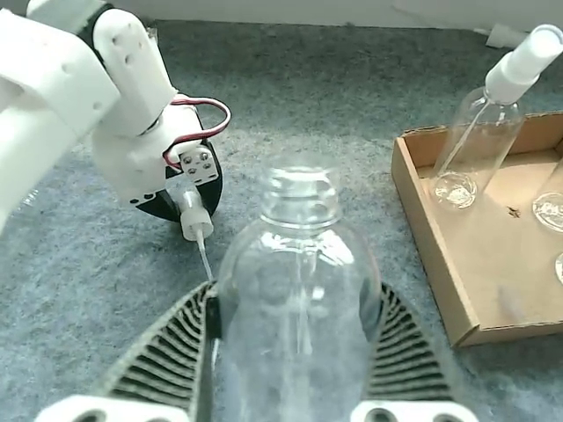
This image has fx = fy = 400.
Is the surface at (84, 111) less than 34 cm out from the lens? yes
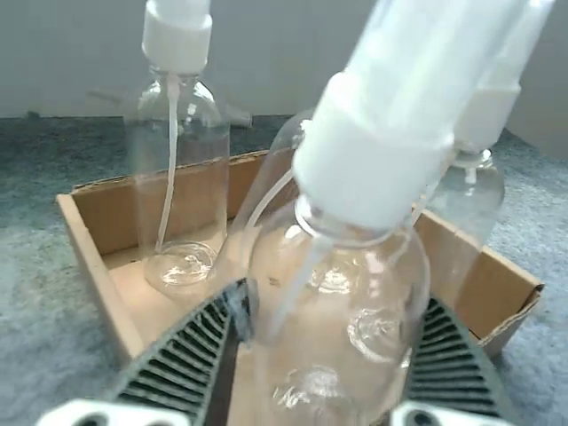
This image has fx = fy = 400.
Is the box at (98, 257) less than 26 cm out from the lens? yes
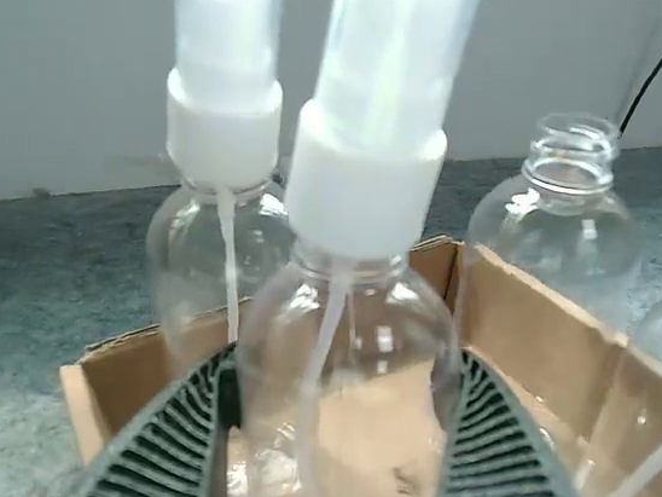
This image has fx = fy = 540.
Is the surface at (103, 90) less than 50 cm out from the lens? yes
